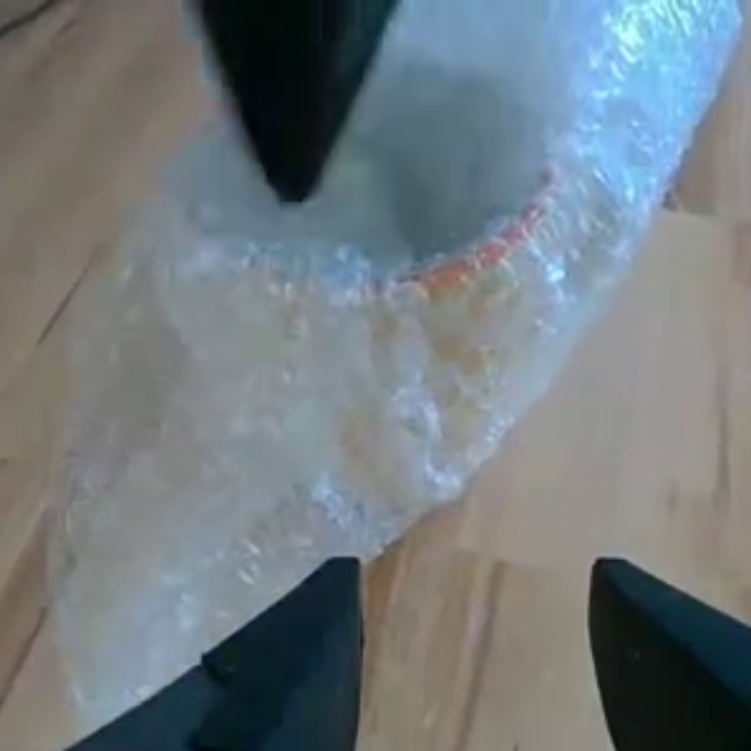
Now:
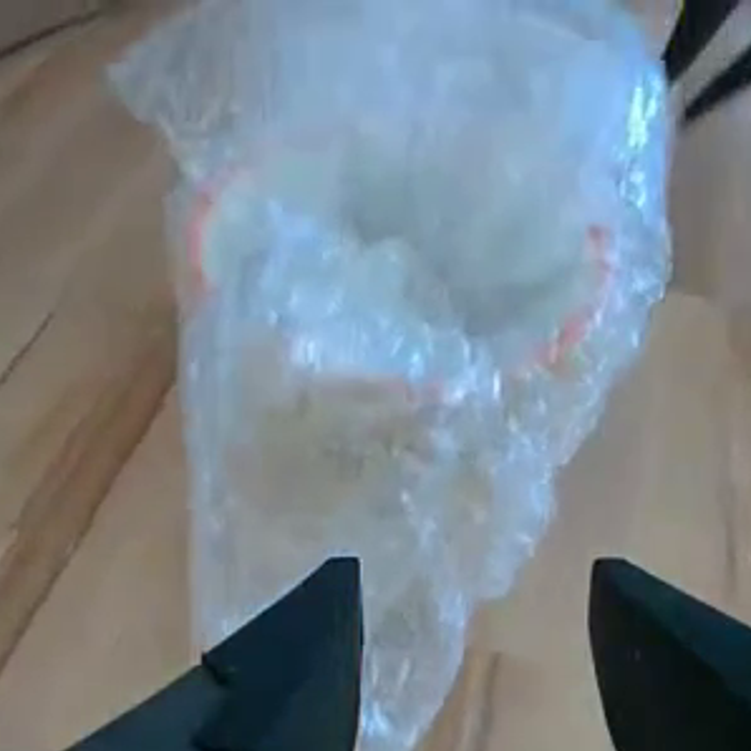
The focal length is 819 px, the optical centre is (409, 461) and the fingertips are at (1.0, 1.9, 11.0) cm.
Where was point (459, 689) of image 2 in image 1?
[464, 587]
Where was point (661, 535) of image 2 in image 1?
[656, 453]
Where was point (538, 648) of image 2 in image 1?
[539, 553]
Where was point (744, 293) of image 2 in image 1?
[749, 210]
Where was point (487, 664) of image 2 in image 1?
[491, 568]
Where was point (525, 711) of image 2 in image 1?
[528, 613]
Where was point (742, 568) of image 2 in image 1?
[734, 481]
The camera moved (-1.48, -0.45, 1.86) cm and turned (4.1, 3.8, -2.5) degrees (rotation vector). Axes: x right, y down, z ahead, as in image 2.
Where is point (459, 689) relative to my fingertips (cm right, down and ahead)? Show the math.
In image 1: (464, 587)
Lens distortion: small
Without the rotation = (464, 587) rotated by (-4.1, -3.8, 2.5) degrees = (403, 649)
Parallax in x = 403 − 459 = -56 px
Pixels from centre = 403 − 409 = -6 px
Depth = (focal length × move right − pixels from centre × move ahead) / parallax = (819 × (-1.48) − (-6) × 1.86) / (-56) = (-1212.12 − (-11.16)) / (-56) = -1200.96 / (-56) = 21.4 cm
Right of the camera = (x − centre x) × depth / focal length = (459 − 409) × 21.4 / 819 = 1.3 cm
Down from the camera = (y − centre y) × depth / focal length = (689 − 461) × 21.4 / 819 = 6.0 cm
From the fingertips = (right, down, depth) − fingertips = (1.3, 6.0, 21.4) − (1.0, 1.9, 11.0) = (0.3, 4.1, 10.4) cm
Between the fingers? no
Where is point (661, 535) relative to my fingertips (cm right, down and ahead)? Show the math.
In image 1: (656, 453)
Lens distortion: small
Without the rotation = (656, 453) rotated by (-4.1, -3.8, 2.5) degrees = (597, 521)
Parallax in x = 597 − 661 = -64 px
Pixels from centre = 597 − 409 = 188 px
Depth = (focal length × move right − pixels from centre × move ahead) / parallax = (819 × (-1.48) − 188 × 1.86) / (-64) = (-1212.12 − 349.68) / (-64) = -1561.8 / (-64) = 24.4 cm
Right of the camera = (x − centre x) × depth / focal length = (661 − 409) × 24.4 / 819 = 7.5 cm
Down from the camera = (y − centre y) × depth / focal length = (535 − 461) × 24.4 / 819 = 2.2 cm
From the fingertips = (right, down, depth) − fingertips = (7.5, 2.2, 24.4) − (1.0, 1.9, 11.0) = (6.5, 0.3, 13.4) cm
Between the fingers? no
